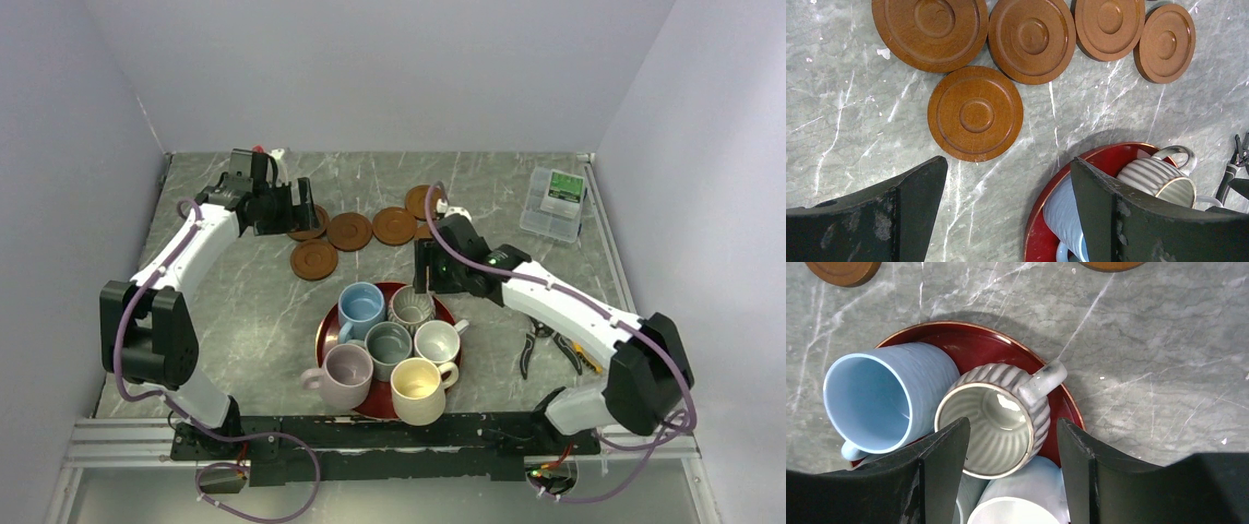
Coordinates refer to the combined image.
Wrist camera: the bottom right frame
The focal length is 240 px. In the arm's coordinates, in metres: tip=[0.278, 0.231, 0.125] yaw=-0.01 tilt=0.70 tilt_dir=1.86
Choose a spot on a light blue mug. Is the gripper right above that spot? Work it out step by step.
Light blue mug: pixel (878, 398)
Where the gripper would land: (1024, 408)
Offset right in the image: about -0.161 m
Offset up in the image: about -0.008 m, ignoring height (the point only appears above the landing spot because of the viewpoint)
Image right, in the arm's axes = (cos(yaw), sin(yaw)) = (cos(-0.01), sin(-0.01)) = (1.000, -0.010)
Image up, in the arm's axes = (-sin(yaw), cos(yaw)) = (0.010, 1.000)
Move = offset right * image right + offset up * image up = -0.161 * (1.000, -0.010) + (-0.008) * (0.010, 1.000) = (-0.161, -0.006) m
Target = tip + move = (0.278, 0.231) + (-0.161, -0.006) = (0.117, 0.225) m
Distance to move = sqrt((-0.161)^2 + (-0.006)^2) = 0.161 m
Lined up (within 0.02 m)? 0.161 >= 0.02, so no
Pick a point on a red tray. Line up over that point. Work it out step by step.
Red tray: pixel (977, 343)
Where the gripper would land: (1024, 408)
Offset right in the image: about -0.071 m
Offset up in the image: about 0.047 m
Image right, in the arm's axes = (cos(yaw), sin(yaw)) = (cos(-0.01), sin(-0.01)) = (1.000, -0.010)
Image up, in the arm's axes = (-sin(yaw), cos(yaw)) = (0.010, 1.000)
Move = offset right * image right + offset up * image up = -0.071 * (1.000, -0.010) + 0.047 * (0.010, 1.000) = (-0.071, 0.048) m
Target = tip + move = (0.278, 0.231) + (-0.071, 0.048) = (0.207, 0.279) m
Distance to move = sqrt((-0.071)^2 + 0.048^2) = 0.086 m
Lined up before the move (within 0.02 m)? 0.086 >= 0.02, so no
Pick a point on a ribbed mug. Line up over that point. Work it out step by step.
Ribbed mug: pixel (997, 420)
Where the gripper would land: (1024, 408)
Offset right in the image: about -0.049 m
Offset up in the image: about -0.036 m
Image right, in the arm's axes = (cos(yaw), sin(yaw)) = (cos(-0.01), sin(-0.01)) = (1.000, -0.010)
Image up, in the arm's axes = (-sin(yaw), cos(yaw)) = (0.010, 1.000)
Move = offset right * image right + offset up * image up = -0.049 * (1.000, -0.010) + (-0.036) * (0.010, 1.000) = (-0.049, -0.036) m
Target = tip + move = (0.278, 0.231) + (-0.049, -0.036) = (0.229, 0.195) m
Distance to move = sqrt((-0.049)^2 + (-0.036)^2) = 0.061 m
Lined up before the move (within 0.02 m)? 0.061 >= 0.02, so no
